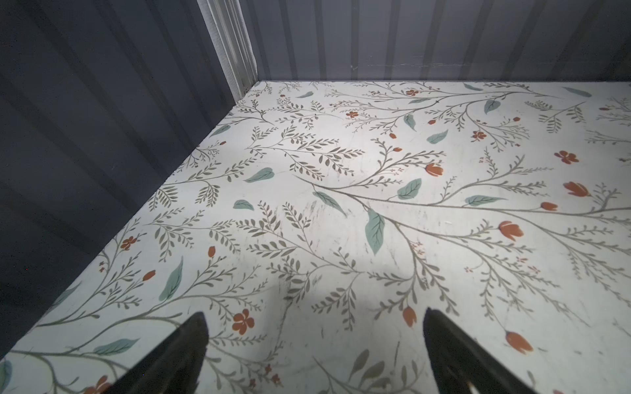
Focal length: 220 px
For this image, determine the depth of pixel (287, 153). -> 255 mm
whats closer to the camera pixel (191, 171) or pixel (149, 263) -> pixel (149, 263)
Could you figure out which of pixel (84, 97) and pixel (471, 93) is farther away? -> pixel (471, 93)
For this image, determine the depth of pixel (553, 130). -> 226 mm
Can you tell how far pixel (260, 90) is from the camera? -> 369 mm
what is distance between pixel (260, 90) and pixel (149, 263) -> 290 mm
